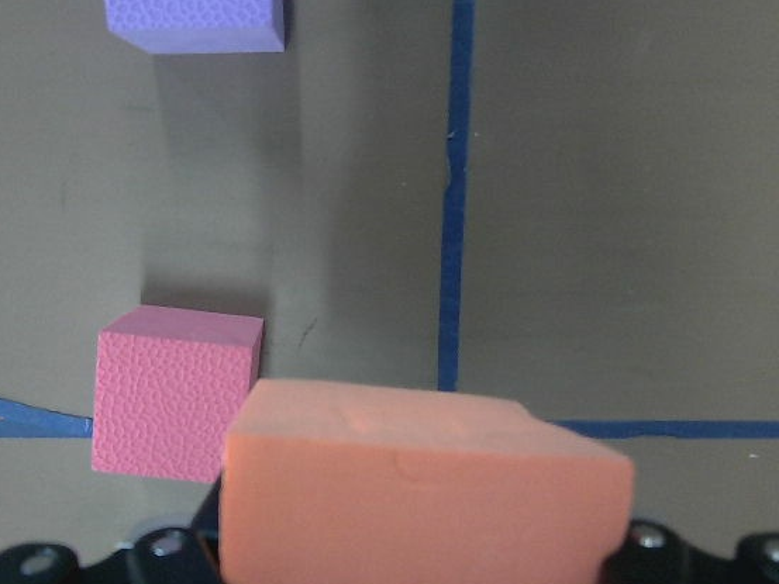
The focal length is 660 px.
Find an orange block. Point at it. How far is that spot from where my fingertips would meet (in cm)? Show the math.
Where the fingertips would meet: pixel (386, 470), depth ~ 15.9 cm
Orange block: pixel (399, 519), depth ~ 9.0 cm
Forward = object depth - fingertip depth = 9.0 - 15.9 = -6.9 cm
Right of the fingertips ~ -0.3 cm
Down from the fingertips ~ -1.0 cm
Distance = sqrt(forward**2 + right**2 + down**2) = sqrt((-6.9)**2 + (-0.3)**2 + (-1.0)**2) = 7.0 cm
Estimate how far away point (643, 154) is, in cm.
30.6
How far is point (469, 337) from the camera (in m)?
0.321
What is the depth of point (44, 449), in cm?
32.5
